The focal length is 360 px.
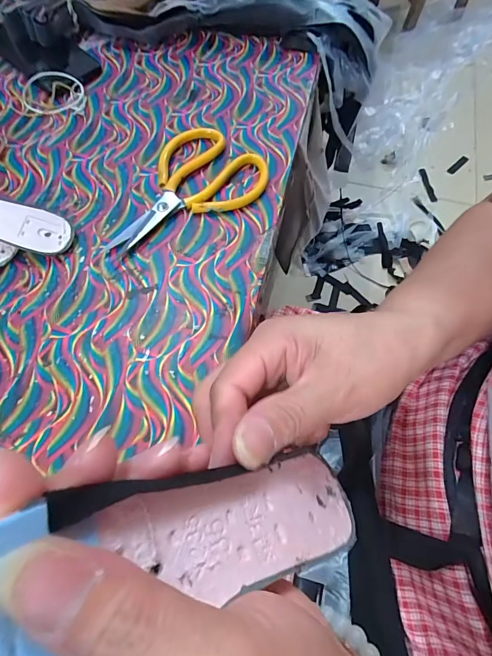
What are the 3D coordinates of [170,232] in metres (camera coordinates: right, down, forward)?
(-0.076, -0.097, 0.366)

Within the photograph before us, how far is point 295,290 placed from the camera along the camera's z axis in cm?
112.2

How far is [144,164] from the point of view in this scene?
408 millimetres

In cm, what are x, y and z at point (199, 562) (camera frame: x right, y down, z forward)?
(-1.6, 7.9, 12.1)

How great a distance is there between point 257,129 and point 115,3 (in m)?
0.26

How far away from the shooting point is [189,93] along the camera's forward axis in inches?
17.77

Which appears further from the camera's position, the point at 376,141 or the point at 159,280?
the point at 376,141

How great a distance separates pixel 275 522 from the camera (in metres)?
0.15

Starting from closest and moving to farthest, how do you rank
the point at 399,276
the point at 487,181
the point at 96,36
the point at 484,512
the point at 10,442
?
1. the point at 484,512
2. the point at 10,442
3. the point at 96,36
4. the point at 399,276
5. the point at 487,181

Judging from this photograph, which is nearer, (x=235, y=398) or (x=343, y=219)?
(x=235, y=398)

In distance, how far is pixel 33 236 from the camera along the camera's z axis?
34.8 centimetres

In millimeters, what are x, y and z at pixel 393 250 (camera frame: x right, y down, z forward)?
(476, -251, 1169)

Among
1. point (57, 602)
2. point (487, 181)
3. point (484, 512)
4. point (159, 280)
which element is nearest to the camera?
point (57, 602)

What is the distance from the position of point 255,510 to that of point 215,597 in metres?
0.04

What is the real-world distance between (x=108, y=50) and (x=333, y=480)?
587 millimetres

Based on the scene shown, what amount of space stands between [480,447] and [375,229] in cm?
107.1

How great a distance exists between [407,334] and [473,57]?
201.8cm

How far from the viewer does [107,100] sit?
1.457ft

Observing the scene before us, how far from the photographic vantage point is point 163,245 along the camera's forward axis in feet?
1.18

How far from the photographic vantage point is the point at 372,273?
1.15m

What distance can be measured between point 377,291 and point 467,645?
0.96 m

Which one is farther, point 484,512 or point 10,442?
point 10,442

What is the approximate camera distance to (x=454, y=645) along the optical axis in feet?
0.85
